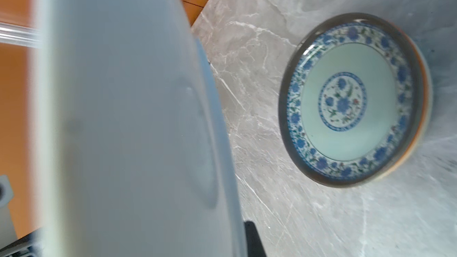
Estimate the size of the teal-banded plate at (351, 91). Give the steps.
Real size: about 14.1 cm
Edges: (348, 185), (355, 13)
Size in the image = sqrt((355 - 348)^2 + (185 - 13)^2) = 172 px
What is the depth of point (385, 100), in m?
0.186
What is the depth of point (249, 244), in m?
0.078
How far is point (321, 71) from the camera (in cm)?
25.2
